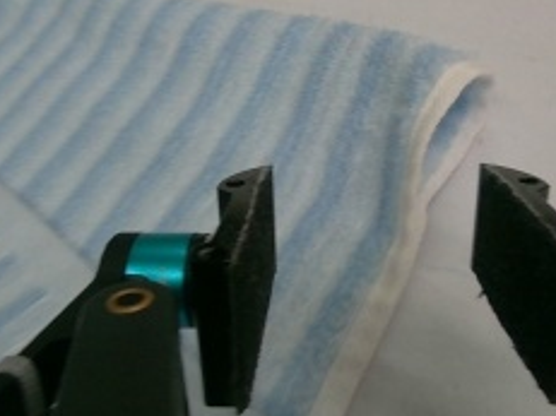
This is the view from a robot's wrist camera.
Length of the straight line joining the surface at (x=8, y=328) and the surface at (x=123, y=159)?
Measured point to point, the surface at (x=8, y=328) and the surface at (x=123, y=159) are 6.4 centimetres apart.
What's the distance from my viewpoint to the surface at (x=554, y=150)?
In camera coordinates, the surface at (x=554, y=150) has a depth of 14.4 centimetres.
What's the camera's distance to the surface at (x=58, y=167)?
From the lens, the surface at (x=58, y=167) is about 19.3 centimetres away.
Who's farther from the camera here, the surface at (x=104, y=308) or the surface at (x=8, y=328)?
Of the surface at (x=104, y=308) and the surface at (x=8, y=328), the one farther from the camera is the surface at (x=8, y=328).
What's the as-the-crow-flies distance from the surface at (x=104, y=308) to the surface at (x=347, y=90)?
As the crow flies, the surface at (x=104, y=308) to the surface at (x=347, y=90) is 12.0 centimetres.
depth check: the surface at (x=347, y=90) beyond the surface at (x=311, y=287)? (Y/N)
Y
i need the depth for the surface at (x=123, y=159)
The surface at (x=123, y=159) lies at roughly 18.7 centimetres from the camera.
